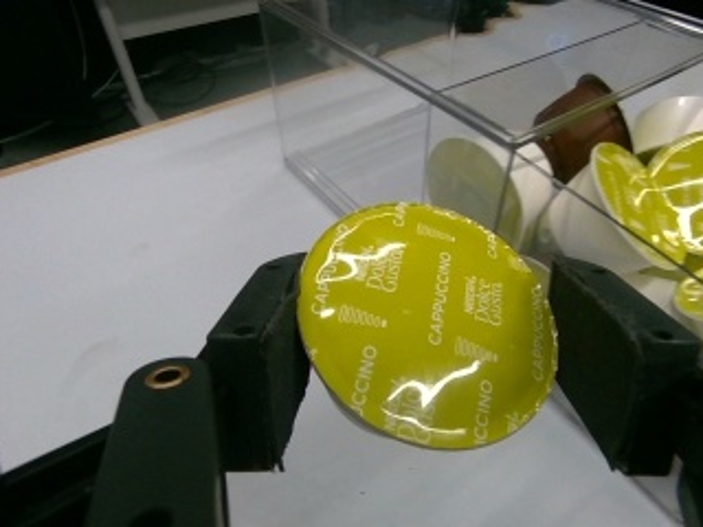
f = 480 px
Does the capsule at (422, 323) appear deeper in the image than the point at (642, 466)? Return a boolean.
True
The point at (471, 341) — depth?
9.1 cm
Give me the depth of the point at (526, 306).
9.6 cm
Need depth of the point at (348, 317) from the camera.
9.1 cm
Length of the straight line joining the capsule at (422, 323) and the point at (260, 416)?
3.5 cm
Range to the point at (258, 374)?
7.1 cm
